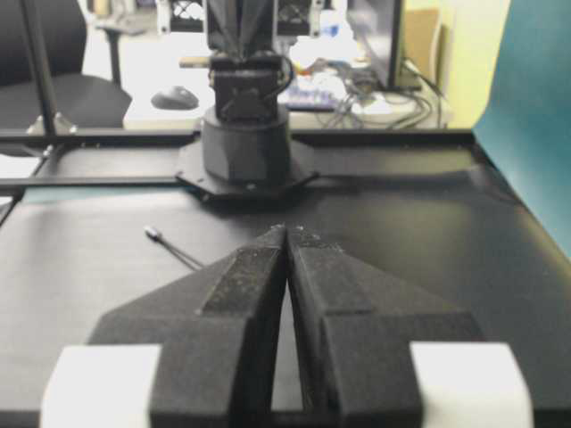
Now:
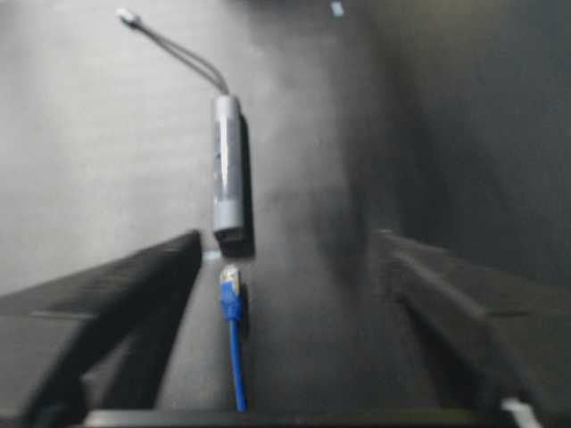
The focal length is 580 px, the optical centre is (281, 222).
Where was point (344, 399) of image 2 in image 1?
out of view
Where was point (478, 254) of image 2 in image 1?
out of view
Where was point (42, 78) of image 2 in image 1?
[76, 269]
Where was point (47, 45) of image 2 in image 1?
[84, 246]
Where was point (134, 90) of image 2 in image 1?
[150, 286]
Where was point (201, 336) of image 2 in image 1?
out of view
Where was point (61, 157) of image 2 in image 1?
[82, 330]
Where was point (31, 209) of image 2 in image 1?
[50, 368]
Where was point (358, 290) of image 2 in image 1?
out of view
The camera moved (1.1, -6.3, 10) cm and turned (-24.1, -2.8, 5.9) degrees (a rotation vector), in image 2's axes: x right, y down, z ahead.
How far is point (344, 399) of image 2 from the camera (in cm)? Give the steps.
Match in image 1: out of view, so can't triangulate
Depth by eye ≈ 33.0 cm
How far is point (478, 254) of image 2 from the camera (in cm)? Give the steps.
Match in image 1: out of view, so can't triangulate
Depth by eye ≈ 37.5 cm
